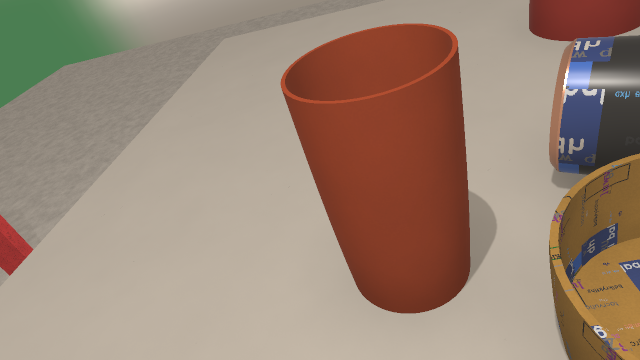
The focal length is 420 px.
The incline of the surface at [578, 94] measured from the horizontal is 51 deg.
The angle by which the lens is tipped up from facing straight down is 55 deg.
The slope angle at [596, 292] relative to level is 0 deg.
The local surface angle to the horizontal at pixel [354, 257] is 87 deg.
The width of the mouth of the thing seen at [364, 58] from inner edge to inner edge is 6 centimetres.
